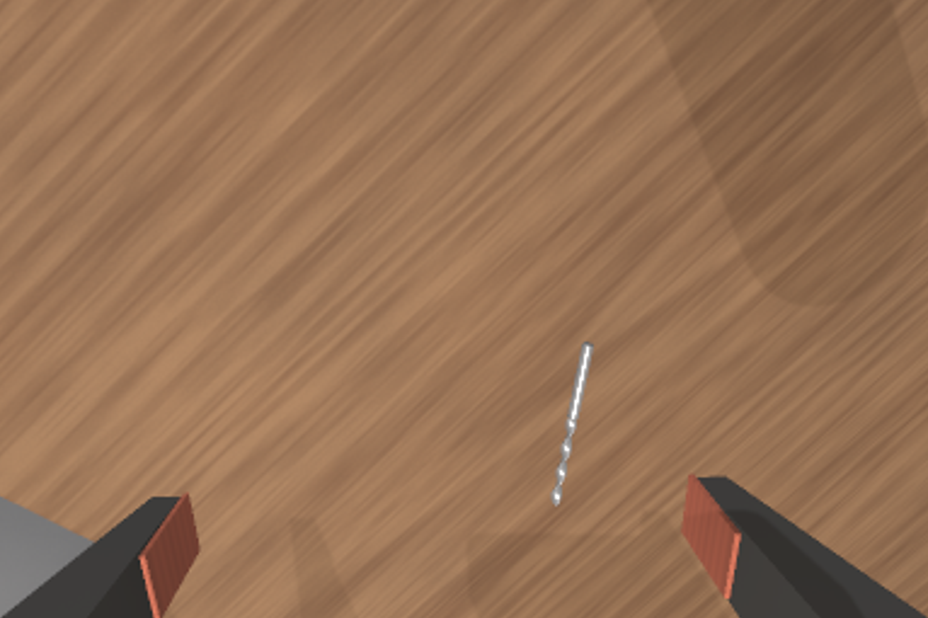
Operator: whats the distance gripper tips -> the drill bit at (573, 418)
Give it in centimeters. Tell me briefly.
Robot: About 7.0 cm straight-line.
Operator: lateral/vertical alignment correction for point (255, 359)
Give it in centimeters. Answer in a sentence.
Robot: It needs 5.3 cm to the left and 1.6 cm up.
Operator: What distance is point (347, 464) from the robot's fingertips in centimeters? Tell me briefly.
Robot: roughly 5.8 cm
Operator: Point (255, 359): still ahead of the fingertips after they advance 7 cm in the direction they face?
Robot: No
